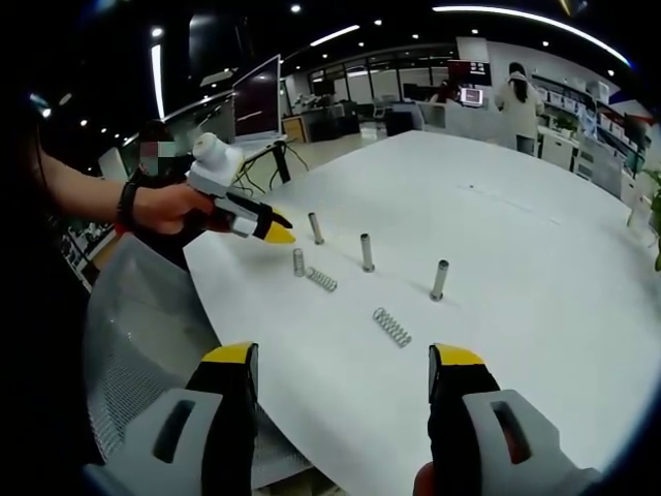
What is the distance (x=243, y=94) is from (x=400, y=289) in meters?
0.767

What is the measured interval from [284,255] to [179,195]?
0.666 feet

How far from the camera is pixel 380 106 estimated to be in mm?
4472

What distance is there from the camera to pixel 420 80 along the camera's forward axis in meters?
4.075

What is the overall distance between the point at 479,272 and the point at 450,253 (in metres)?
0.055

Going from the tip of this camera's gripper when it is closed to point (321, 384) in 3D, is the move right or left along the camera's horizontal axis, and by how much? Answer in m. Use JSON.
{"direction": "left", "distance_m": 0.021}

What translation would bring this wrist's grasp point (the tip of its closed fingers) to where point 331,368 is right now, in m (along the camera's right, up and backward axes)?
(-0.012, -0.061, -0.085)

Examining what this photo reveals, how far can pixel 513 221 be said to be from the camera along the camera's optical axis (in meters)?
0.327

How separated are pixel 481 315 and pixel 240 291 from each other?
0.347 m

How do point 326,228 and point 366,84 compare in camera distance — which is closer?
point 326,228

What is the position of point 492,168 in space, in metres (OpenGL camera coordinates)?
(0.485, 0.263, -0.528)

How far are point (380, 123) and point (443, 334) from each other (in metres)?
5.404

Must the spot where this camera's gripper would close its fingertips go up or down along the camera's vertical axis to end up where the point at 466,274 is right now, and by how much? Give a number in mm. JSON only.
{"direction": "up", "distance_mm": 31}

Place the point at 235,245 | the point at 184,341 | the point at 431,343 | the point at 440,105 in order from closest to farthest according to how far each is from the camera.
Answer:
1. the point at 431,343
2. the point at 184,341
3. the point at 235,245
4. the point at 440,105

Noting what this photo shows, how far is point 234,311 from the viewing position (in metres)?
0.292

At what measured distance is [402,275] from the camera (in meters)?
0.290

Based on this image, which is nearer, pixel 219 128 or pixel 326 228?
pixel 326 228

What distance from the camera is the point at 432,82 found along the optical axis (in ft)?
13.103

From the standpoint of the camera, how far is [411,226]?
36.8cm

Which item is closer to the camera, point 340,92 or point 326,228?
point 326,228

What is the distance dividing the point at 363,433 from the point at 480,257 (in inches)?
11.16

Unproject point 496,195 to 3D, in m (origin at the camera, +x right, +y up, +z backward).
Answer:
(0.373, 0.134, -0.406)

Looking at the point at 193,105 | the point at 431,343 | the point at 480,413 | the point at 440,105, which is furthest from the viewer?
the point at 193,105

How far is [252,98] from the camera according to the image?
0.521m

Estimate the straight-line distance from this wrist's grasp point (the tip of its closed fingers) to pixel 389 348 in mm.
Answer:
112

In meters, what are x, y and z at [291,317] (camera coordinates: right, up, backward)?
(-0.060, -0.084, -0.270)

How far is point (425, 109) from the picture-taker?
1.818m
